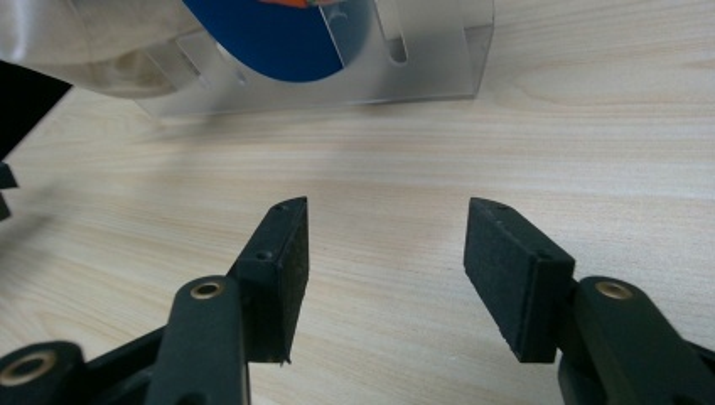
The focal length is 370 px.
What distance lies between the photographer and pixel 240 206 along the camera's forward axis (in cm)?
22.5

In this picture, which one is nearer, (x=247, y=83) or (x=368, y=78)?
(x=368, y=78)

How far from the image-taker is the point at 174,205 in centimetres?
25.4

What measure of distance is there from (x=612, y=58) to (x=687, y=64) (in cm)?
2.8

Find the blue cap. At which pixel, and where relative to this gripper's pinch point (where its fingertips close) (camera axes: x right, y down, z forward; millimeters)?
(270,39), offset (-54, -95, 82)

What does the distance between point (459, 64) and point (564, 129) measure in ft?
0.188

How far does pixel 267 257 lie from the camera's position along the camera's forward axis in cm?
7.5

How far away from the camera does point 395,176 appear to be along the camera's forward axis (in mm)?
189

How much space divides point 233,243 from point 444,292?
0.124 m

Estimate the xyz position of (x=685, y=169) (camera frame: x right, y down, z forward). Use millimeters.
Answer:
(122, -13, 135)

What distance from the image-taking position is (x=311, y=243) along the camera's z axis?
0.186 metres

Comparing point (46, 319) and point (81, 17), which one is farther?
point (46, 319)

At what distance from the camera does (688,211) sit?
5.00 inches

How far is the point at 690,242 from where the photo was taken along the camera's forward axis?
122mm

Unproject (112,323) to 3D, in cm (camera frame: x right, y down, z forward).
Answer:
(-14.4, 7.1, 21.4)

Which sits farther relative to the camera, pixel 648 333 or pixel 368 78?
pixel 368 78

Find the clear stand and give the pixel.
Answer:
(405, 68)

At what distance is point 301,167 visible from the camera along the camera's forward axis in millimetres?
222

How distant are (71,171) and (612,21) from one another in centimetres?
44.7
